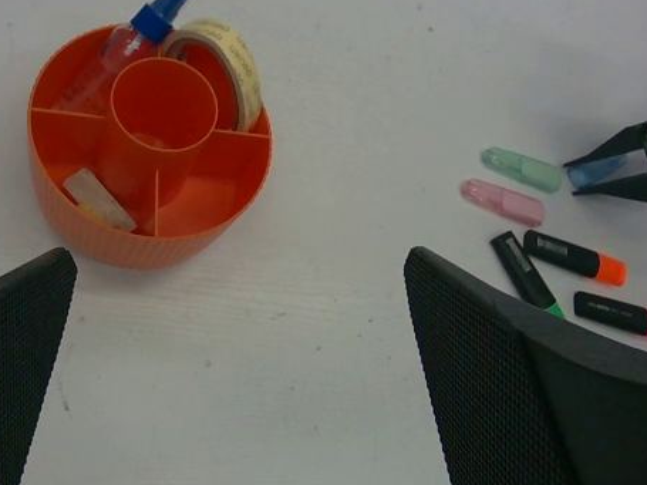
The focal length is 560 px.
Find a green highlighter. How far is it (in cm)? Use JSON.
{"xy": [536, 174], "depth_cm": 53.8}
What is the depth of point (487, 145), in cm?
54.3
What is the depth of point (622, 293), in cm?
53.6
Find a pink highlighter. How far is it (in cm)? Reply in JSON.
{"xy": [508, 204], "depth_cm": 51.3}
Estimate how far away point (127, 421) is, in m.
0.364
